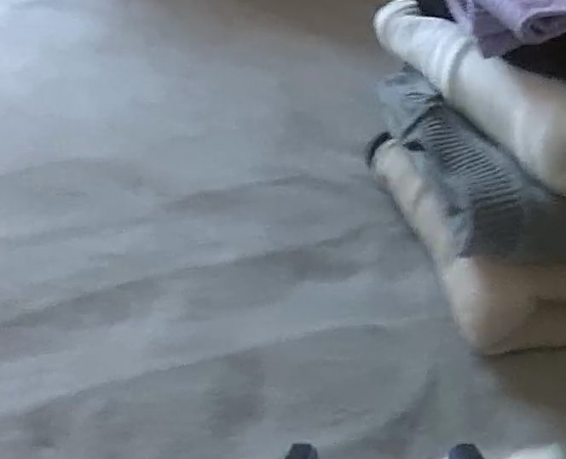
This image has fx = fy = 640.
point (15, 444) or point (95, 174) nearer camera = Point (15, 444).
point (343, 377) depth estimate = 27.4 cm.
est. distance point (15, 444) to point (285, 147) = 24.8 cm.
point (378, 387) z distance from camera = 27.1 cm.
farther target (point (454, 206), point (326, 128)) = Point (326, 128).
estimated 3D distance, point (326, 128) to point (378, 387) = 21.0 cm.
